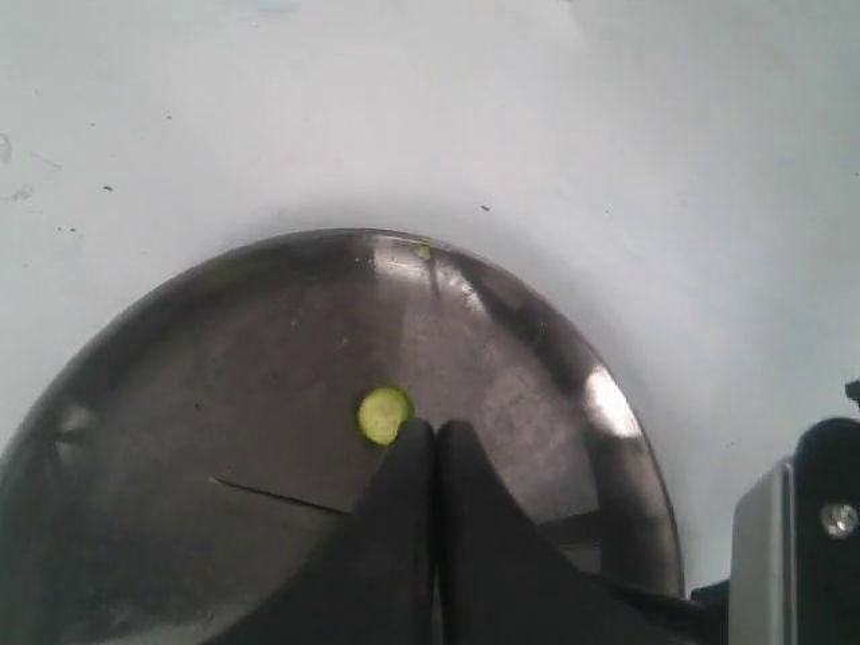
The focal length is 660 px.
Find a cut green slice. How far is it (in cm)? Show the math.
Pixel: (384, 414)
Edge pixels: (365, 438), (400, 389)
Span in pixels = √((400 - 365)² + (438 - 389)²) = 60 px
Physical span ≈ 2.4 cm
Distance = focal length · physical span / span in pixels = 660 · 2.4 / 60 = 26.4 cm
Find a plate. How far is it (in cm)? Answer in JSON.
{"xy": [269, 323], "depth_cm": 26.2}
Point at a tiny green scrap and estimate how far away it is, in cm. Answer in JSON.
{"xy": [422, 249], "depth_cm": 29.5}
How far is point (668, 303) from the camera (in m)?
0.366
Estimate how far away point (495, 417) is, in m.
0.293
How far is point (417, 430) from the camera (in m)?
0.110
